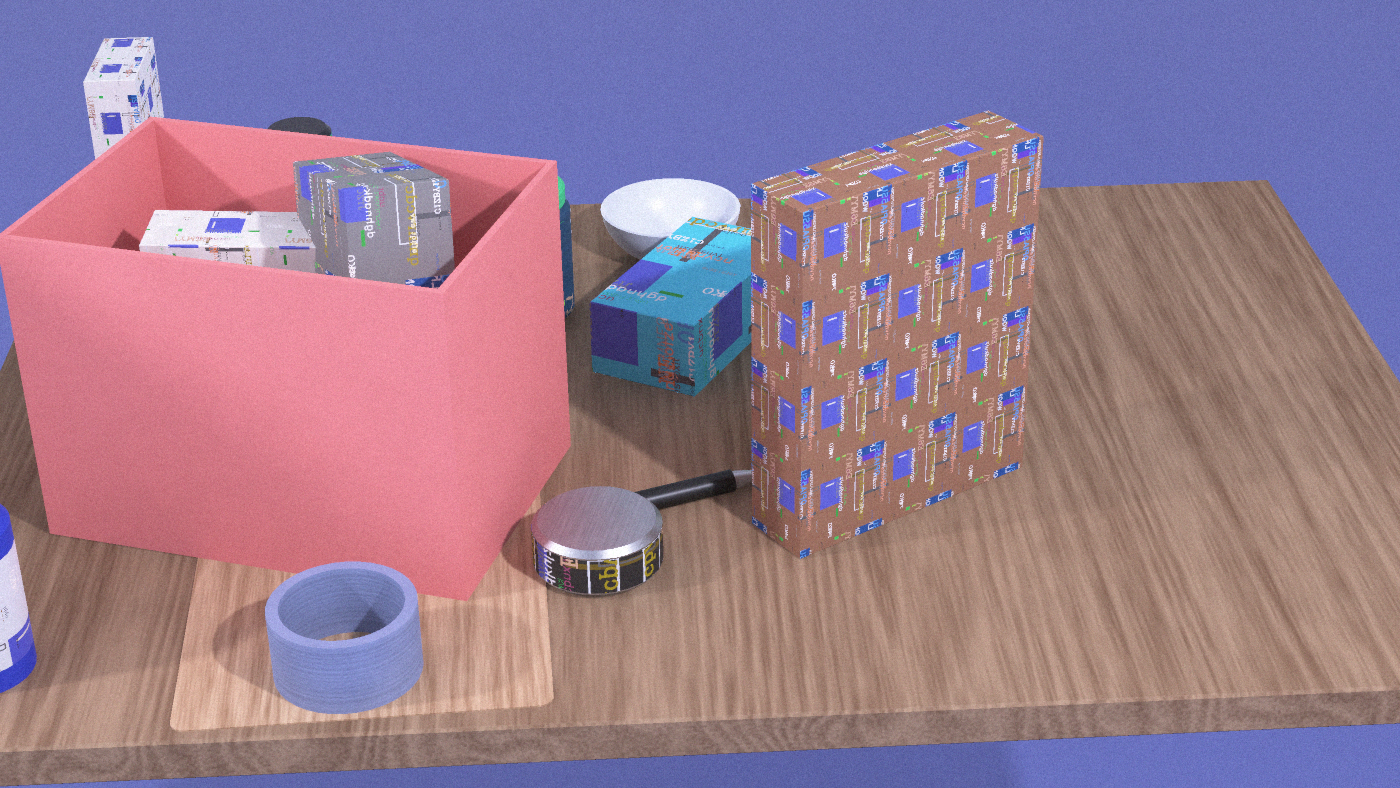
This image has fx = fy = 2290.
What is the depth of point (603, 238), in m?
1.920
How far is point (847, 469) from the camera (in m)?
1.486
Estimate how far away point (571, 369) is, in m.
1.723
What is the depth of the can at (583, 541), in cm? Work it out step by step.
Actual size ~ 8.3 cm
Edges: (532, 543), (662, 539)
Size in the image = sqrt((662 - 532)**2 + (543 - 539)**2) = 130 px
Distance from the camera = focal length * actual size / size in the image = 2290 * 8.3 / 130 = 146.2 cm
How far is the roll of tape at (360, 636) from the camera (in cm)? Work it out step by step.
Actual size ~ 8.9 cm
Edges: (269, 644), (420, 631)
Size in the image = sqrt((420 - 269)**2 + (644 - 631)**2) = 152 px
Distance from the camera = focal length * actual size / size in the image = 2290 * 8.9 / 152 = 134.1 cm
